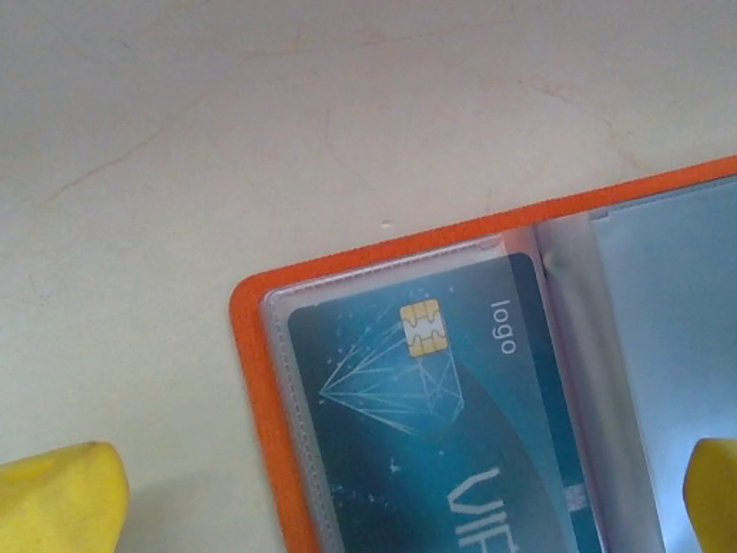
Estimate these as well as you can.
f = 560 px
Q1. How far does point (97, 84) sit from the pocketed card located at (436, 478) in m? A rough figure will do. Number only.
A1. 0.11

Q2. Distance of point (525, 117) from the lens in m? A rough figure will do. Number only.
A2. 0.13

Q3. I want to know how far the pocketed card located at (436, 478) is from the camera. Measure in m. A rough figure will do. Number only.
A3. 0.12

Q4. Camera-to-point (264, 107) range in m? A rough figure will do. Number only.
A4. 0.13

Q5. Let me know the depth of point (552, 203). Measure in m. A rough figure will do. Number only.
A5. 0.13

Q6. Please report the distance between the lens and point (97, 84). Measure in m. A rough figure will do. Number only.
A6. 0.12

Q7. what depth is point (347, 425) at
Measure in m. A rough figure will do. Number only.
A7. 0.12

